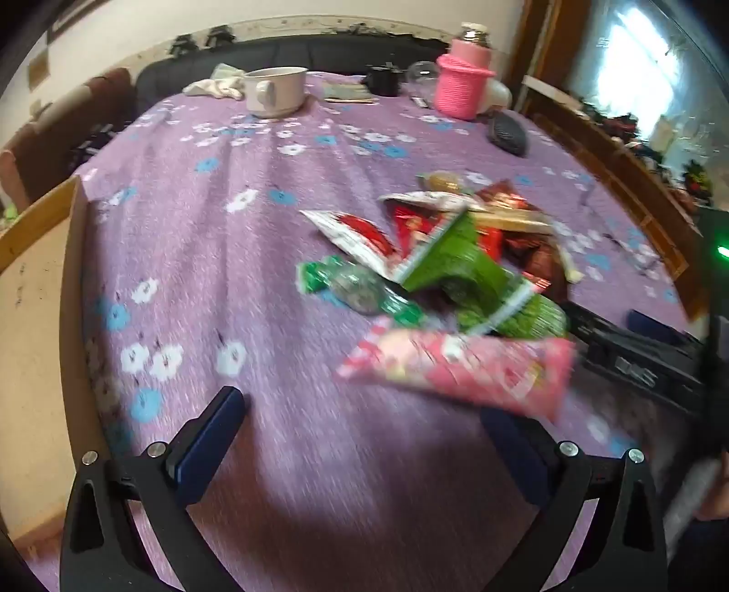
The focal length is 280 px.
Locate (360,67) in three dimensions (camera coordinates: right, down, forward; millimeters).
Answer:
(-12, -1179, 1008)

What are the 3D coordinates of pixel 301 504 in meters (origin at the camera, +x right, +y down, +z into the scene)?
(-0.025, 0.081, 0.091)

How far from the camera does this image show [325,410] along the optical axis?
0.383 ft

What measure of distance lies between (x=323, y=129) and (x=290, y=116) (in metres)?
0.076

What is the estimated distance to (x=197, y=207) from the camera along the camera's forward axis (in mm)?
179

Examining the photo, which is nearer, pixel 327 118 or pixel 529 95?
pixel 327 118

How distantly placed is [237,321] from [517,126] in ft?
1.568

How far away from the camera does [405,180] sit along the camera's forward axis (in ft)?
0.742

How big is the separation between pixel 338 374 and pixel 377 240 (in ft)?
0.247

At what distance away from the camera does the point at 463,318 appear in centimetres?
14.3

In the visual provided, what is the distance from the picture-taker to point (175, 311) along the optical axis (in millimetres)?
132

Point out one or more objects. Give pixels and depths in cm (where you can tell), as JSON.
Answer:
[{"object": "pink packet", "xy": [460, 368], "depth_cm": 10.0}, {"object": "wooden box", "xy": [32, 328]}]

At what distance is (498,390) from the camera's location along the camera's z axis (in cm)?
8.9

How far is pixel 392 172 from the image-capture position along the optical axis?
0.231 meters

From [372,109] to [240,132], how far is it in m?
0.198

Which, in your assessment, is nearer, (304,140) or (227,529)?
(227,529)

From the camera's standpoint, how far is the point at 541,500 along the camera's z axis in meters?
0.052

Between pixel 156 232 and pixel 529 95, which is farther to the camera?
pixel 529 95
